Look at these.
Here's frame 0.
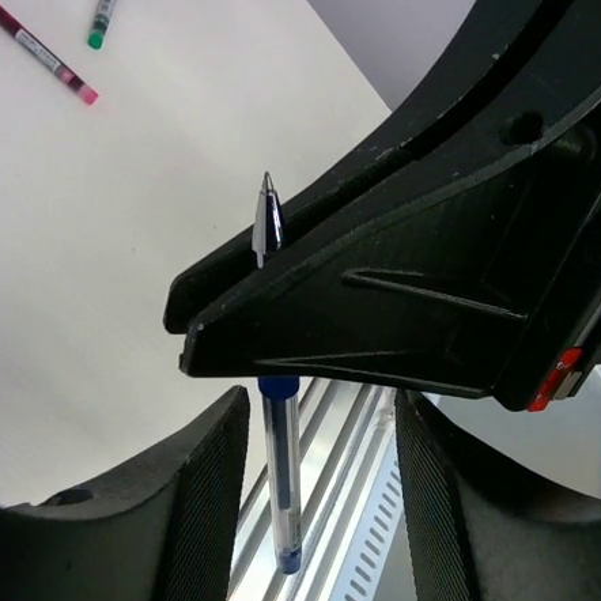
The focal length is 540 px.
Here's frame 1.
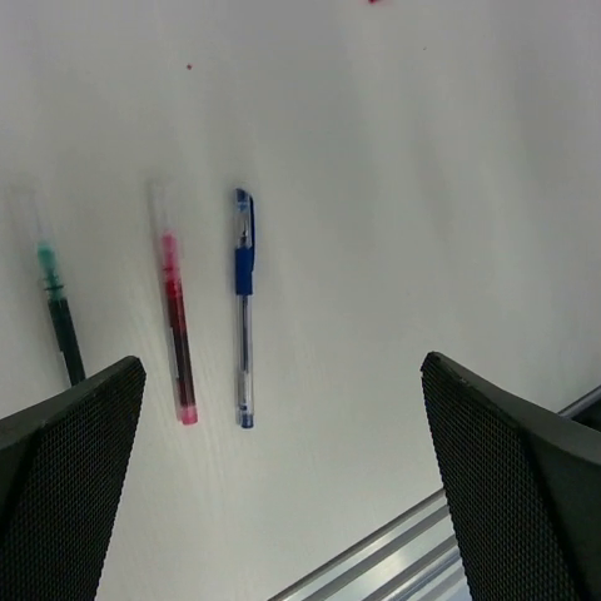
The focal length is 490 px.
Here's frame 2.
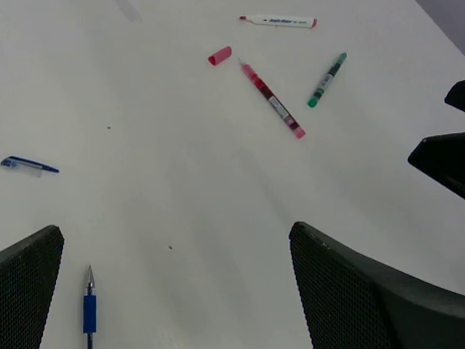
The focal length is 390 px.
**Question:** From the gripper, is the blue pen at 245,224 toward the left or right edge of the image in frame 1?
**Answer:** left

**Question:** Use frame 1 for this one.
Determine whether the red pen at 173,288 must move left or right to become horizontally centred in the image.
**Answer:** right

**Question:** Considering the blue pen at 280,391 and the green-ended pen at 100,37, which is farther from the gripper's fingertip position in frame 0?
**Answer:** green-ended pen

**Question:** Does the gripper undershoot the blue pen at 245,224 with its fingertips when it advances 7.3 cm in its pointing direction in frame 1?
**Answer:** yes

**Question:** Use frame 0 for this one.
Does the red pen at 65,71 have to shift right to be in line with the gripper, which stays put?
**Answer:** yes

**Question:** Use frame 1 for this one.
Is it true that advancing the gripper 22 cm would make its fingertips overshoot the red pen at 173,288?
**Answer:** yes

